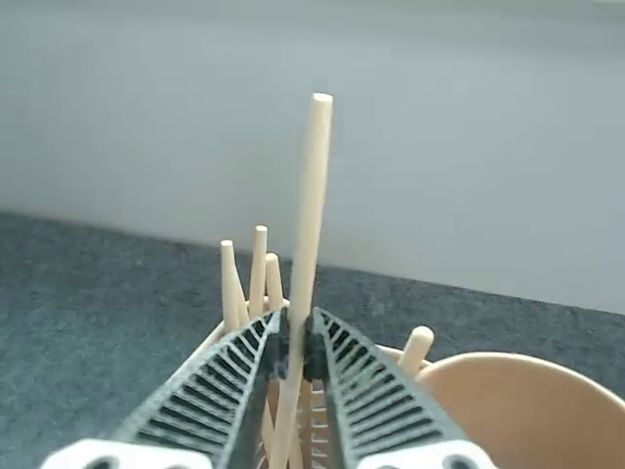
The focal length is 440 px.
**Question:** Is it the case that the point at (550,324) is closer to the camera than the point at (405,33)?
**Answer:** no

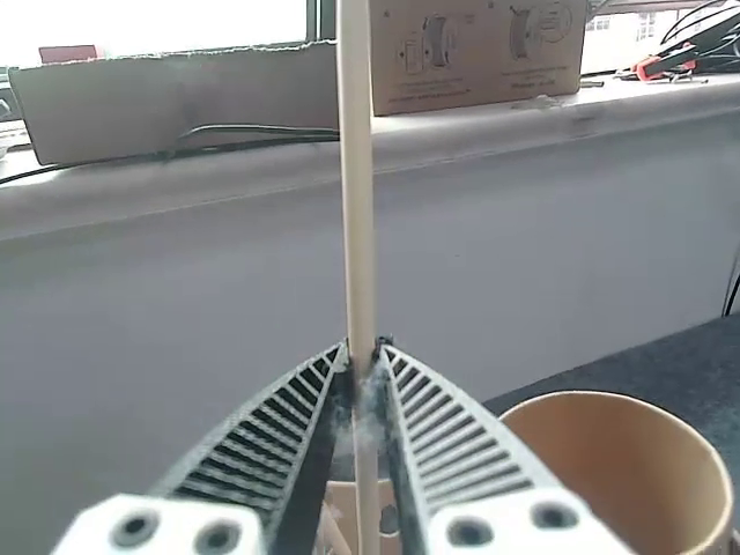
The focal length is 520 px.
**Question:** Is it the case that the point at (737,338) is closer to the camera than the cardboard box at (475,52)?
**Answer:** no

